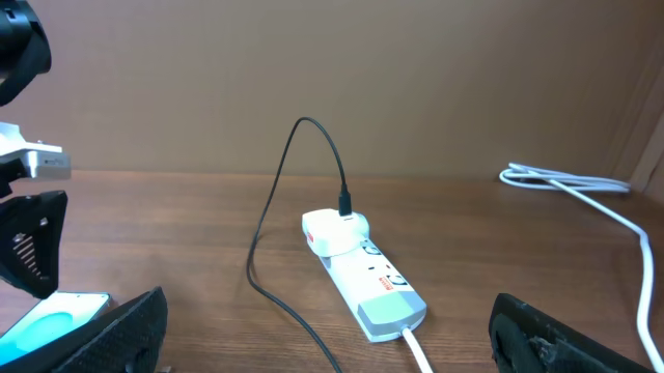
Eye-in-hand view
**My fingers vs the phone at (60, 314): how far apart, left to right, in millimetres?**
253 mm to the left.

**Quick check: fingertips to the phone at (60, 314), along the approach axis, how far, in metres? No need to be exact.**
Approximately 0.16 m.

